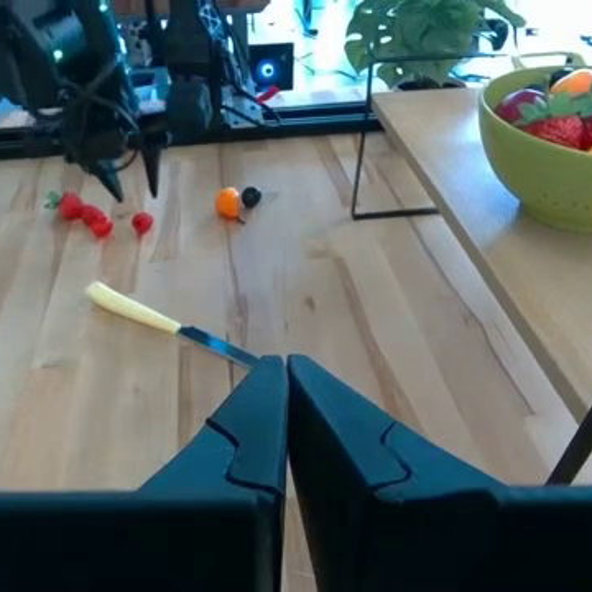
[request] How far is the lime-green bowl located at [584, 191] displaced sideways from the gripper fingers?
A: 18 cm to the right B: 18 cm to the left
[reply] A
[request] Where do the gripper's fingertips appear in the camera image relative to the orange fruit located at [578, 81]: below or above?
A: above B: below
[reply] B
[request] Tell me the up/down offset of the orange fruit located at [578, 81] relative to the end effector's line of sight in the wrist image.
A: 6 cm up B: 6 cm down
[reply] A
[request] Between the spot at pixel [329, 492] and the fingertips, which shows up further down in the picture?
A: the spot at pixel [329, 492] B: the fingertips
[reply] A
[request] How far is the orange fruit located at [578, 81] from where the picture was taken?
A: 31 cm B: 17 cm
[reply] A
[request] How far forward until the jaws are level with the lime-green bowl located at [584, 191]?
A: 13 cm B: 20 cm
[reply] B
